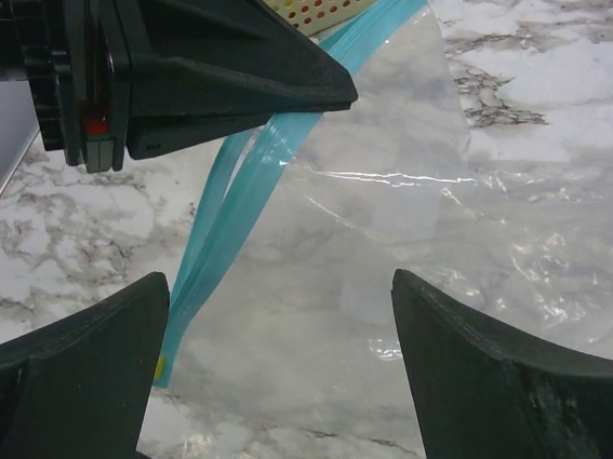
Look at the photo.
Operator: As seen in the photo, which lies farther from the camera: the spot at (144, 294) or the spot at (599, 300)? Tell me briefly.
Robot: Farther: the spot at (599, 300)
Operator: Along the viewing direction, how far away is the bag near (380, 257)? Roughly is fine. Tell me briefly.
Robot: The bag near (380, 257) sits about 36 cm away.
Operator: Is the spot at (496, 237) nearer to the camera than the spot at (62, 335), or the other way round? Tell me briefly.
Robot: Going with the spot at (62, 335).
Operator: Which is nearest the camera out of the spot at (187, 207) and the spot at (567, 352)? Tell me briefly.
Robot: The spot at (567, 352), I think.
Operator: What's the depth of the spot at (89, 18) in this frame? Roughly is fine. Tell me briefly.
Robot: The camera is 9 cm from the spot at (89, 18).
